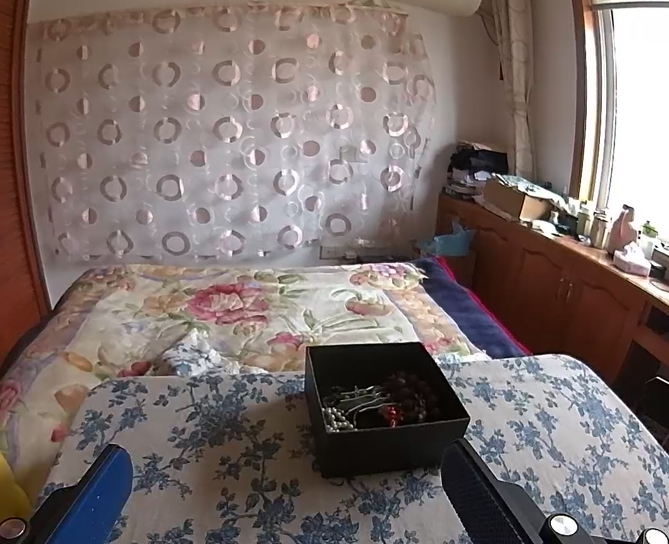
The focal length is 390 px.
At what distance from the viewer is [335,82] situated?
6.516 ft

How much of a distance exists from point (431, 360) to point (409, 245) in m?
2.061

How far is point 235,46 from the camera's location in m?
1.782

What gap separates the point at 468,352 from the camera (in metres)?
1.044

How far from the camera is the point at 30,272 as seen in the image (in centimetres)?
99.2

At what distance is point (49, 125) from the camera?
1.598 metres

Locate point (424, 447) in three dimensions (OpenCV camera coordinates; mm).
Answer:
(79, 144, 295)

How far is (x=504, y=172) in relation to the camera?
2.132 meters

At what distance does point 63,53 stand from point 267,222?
1.595 metres

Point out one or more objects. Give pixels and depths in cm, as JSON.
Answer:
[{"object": "blue-flowered cloth", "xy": [256, 538], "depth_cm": 22.9}, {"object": "black box", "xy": [385, 409], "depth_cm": 32.6}]

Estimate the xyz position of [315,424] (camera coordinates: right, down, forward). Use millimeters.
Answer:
(-16, 136, 328)

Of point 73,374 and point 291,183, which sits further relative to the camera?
point 291,183

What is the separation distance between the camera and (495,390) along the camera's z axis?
1.391 feet

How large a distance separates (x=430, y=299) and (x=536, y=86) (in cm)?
160.6

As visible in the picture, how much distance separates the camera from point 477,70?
2.156 meters

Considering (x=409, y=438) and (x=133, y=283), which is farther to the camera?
(x=133, y=283)

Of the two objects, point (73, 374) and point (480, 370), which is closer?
point (480, 370)

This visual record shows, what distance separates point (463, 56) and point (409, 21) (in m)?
0.411
